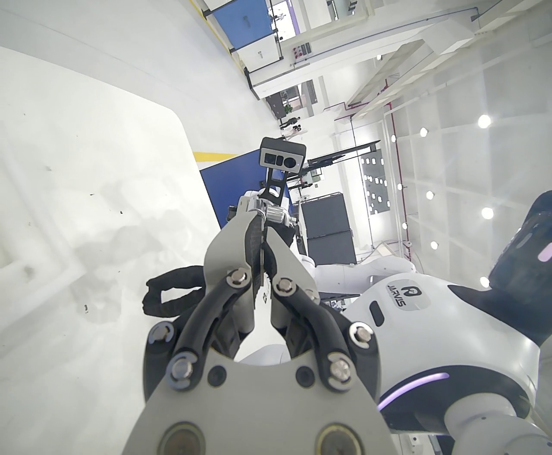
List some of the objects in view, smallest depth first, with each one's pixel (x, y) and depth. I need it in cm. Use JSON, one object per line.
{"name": "white humanoid robot", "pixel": [375, 349], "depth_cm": 6.9}
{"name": "blue panel", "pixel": [225, 182], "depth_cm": 94.6}
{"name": "blue panel", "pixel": [244, 23], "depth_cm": 358.0}
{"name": "dark gray partition", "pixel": [329, 237], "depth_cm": 416.5}

